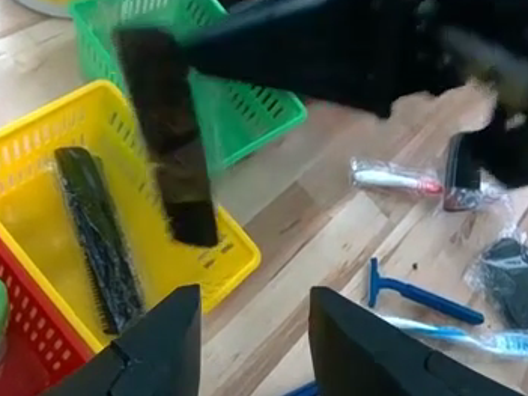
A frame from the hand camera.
(1) Planning a pinch grasp: is the black comb @ (154, 63) narrower than the 44 mm finger gap?
Solution: Yes.
(2) What's the span of the black comb @ (154, 63) along its longest direction?
Solution: 91 mm.
(3) Who's closer to the camera, the black comb @ (154, 63) or the yellow tray?
Solution: The black comb.
